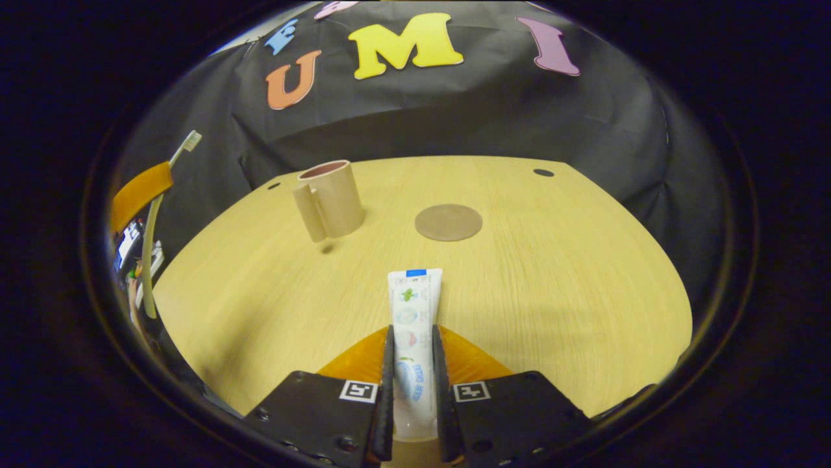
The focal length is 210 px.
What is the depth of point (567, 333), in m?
0.128
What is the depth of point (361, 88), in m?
0.489
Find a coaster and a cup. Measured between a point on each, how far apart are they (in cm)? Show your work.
Coaster: pixel (449, 221), depth ≈ 27.9 cm
Cup: pixel (330, 197), depth ≈ 25.3 cm
Gap across the image ≈ 16.3 cm
Depth gap = 27.9 − 25.3 = 2.6 cm
Distance = √(gap across the image² + depth gap²) = √(16.3² + 2.6²) = 16.5 cm
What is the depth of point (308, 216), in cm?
22.6
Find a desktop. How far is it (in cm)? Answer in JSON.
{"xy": [552, 292], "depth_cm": 16.7}
